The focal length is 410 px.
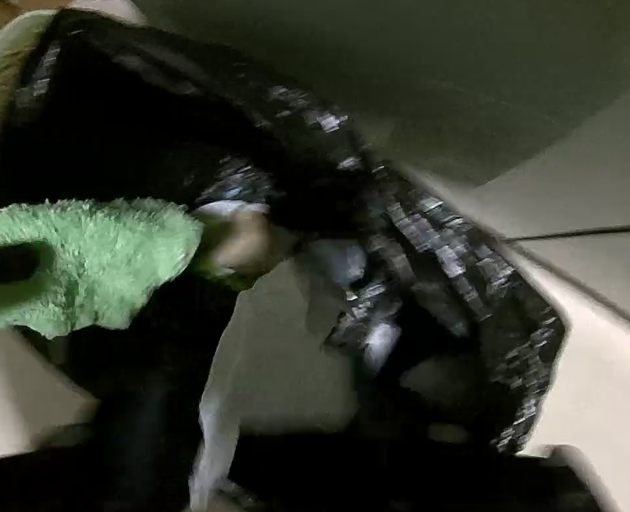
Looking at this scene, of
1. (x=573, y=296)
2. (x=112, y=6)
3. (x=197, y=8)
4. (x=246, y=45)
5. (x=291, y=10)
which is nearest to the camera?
(x=291, y=10)

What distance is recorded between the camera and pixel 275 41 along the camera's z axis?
232mm

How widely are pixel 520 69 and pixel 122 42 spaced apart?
0.706 ft

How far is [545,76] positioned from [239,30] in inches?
7.37

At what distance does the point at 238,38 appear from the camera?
0.810 ft

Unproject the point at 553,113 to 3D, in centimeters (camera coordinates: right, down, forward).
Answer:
(11.9, -6.8, 16.5)

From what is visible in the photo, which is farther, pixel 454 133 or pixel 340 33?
pixel 454 133

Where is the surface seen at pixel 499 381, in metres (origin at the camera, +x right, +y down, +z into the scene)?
(0.107, 0.070, 0.207)

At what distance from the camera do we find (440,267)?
0.632ft

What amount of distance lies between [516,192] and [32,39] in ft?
2.811

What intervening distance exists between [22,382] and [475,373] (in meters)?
0.780

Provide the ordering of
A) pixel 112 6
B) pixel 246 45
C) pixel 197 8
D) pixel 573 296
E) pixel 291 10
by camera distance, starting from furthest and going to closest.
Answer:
1. pixel 112 6
2. pixel 573 296
3. pixel 246 45
4. pixel 197 8
5. pixel 291 10

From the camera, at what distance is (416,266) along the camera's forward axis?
19.9 centimetres

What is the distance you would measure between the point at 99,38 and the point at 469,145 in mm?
258

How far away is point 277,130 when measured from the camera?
19.0 cm

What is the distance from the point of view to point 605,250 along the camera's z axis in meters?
0.297

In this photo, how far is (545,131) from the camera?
18.6cm

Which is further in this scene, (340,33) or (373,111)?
(373,111)

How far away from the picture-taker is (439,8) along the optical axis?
136 millimetres

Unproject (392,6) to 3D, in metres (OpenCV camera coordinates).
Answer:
(0.037, -0.106, 0.149)

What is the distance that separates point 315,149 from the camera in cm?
19.3

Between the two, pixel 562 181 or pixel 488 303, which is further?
pixel 562 181

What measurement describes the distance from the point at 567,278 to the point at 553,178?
320mm
